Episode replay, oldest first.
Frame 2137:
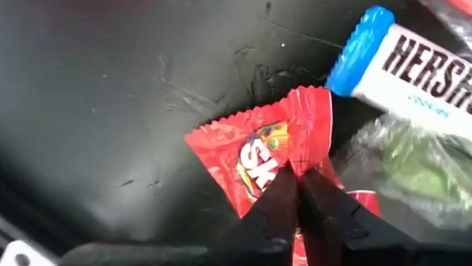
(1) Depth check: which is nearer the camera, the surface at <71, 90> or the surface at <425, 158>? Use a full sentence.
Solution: Comparing the surface at <71, 90> with the surface at <425, 158>, the nearer to the camera is the surface at <425, 158>.
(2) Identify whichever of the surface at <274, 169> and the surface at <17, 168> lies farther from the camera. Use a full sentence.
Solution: Of the two, the surface at <274, 169> and the surface at <17, 168>, the farther is the surface at <17, 168>.
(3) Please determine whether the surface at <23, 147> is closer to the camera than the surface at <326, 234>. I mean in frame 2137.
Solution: No.
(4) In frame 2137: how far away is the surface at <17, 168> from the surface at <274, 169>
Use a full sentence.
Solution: The distance from the surface at <274, 169> to the surface at <17, 168> is 5.9 in.
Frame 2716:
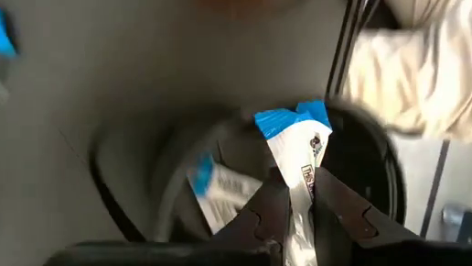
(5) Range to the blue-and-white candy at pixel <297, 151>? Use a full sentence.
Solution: The estimated depth of the blue-and-white candy at pixel <297, 151> from the camera is 4.0 in.
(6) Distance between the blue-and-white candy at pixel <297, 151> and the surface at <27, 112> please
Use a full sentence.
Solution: The real-world distance between the blue-and-white candy at pixel <297, 151> and the surface at <27, 112> is approximately 8.5 in.
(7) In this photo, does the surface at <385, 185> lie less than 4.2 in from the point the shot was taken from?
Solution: No.
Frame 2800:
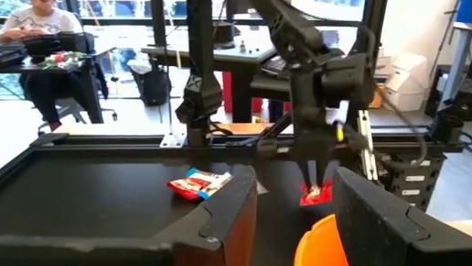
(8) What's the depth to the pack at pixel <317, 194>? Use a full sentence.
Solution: From where the picture was taken, the pack at pixel <317, 194> is about 19.8 in away.
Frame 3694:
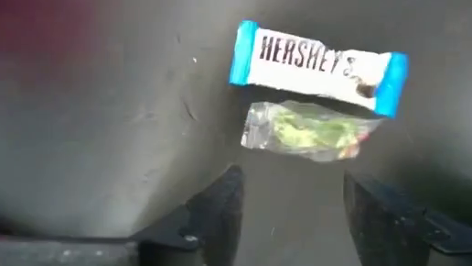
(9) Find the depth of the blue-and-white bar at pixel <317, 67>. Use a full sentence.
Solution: The camera sees the blue-and-white bar at pixel <317, 67> at a depth of 6.1 in.
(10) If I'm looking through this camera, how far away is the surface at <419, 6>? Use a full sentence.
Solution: The camera is separated from the surface at <419, 6> by 6.0 in.
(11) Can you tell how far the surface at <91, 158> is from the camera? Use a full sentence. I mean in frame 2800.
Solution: From where the picture was taken, the surface at <91, 158> is about 26.7 in away.
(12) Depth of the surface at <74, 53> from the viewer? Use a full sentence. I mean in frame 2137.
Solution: Looking through the camera, the surface at <74, 53> is about 5.5 in away.
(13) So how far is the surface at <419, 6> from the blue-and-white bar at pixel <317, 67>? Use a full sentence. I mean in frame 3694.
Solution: The straight-line distance between the surface at <419, 6> and the blue-and-white bar at pixel <317, 67> is 2.6 in.
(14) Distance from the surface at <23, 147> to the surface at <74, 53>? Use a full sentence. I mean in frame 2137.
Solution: The surface at <74, 53> and the surface at <23, 147> are 2.6 in apart.
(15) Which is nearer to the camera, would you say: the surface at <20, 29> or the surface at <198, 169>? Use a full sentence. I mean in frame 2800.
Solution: For the surface at <20, 29> versus the surface at <198, 169>, closer to the camera is the surface at <198, 169>.
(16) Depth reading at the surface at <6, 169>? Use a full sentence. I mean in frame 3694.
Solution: Relative to the camera, the surface at <6, 169> sits at a depth of 7.6 in.
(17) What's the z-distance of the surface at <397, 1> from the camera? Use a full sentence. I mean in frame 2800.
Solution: The camera sees the surface at <397, 1> at a depth of 108.6 in.
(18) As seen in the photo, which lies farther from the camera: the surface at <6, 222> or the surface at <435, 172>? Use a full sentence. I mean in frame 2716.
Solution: Of the surface at <6, 222> and the surface at <435, 172>, the one with the larger depth is the surface at <435, 172>.
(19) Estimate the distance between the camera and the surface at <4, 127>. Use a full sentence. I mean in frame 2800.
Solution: The distance from the camera to the surface at <4, 127> is 109.5 in.
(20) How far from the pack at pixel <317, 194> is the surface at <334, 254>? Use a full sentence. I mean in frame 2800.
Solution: From the surface at <334, 254> to the pack at pixel <317, 194> it is 7.8 in.
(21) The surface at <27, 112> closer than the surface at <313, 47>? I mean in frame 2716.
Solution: Yes.
